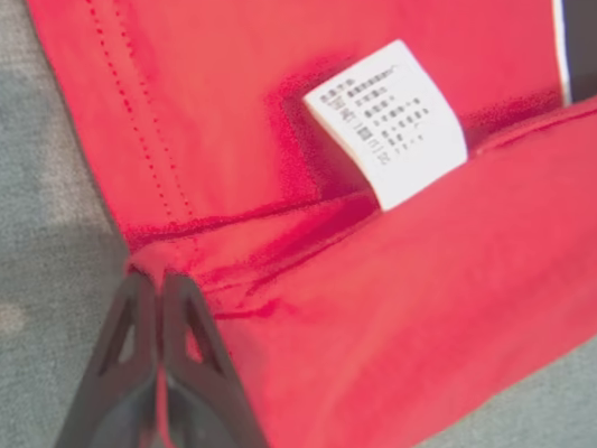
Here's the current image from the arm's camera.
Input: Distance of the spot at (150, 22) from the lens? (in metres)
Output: Around 0.12 metres.
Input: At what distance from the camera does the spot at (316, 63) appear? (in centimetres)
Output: Somewhere near 14 centimetres.
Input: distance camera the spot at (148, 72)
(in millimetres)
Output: 117 millimetres from the camera.
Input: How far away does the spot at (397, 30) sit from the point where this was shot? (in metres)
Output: The spot at (397, 30) sits about 0.15 metres away.
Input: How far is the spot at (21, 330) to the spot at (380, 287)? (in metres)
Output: Around 0.09 metres.
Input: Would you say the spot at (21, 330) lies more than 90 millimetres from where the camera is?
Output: yep
